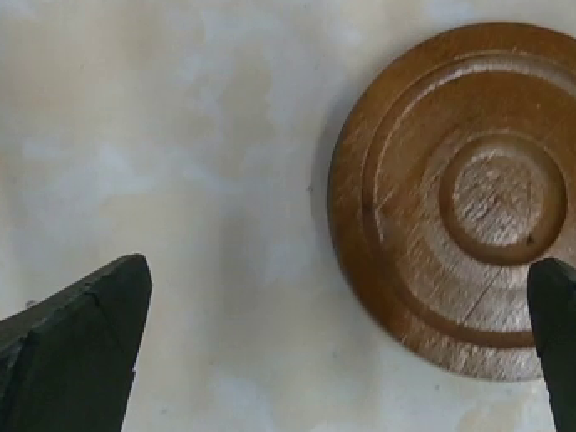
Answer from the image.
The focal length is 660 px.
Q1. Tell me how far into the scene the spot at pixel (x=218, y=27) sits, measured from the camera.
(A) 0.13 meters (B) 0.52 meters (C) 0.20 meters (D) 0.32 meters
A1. C

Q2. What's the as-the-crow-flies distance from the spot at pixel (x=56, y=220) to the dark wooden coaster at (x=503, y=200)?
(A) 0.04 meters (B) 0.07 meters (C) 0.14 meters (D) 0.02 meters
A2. C

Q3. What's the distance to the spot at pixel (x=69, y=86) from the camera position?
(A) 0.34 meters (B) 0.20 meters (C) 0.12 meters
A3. B

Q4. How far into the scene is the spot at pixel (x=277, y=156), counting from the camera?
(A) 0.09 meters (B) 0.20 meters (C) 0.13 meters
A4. B

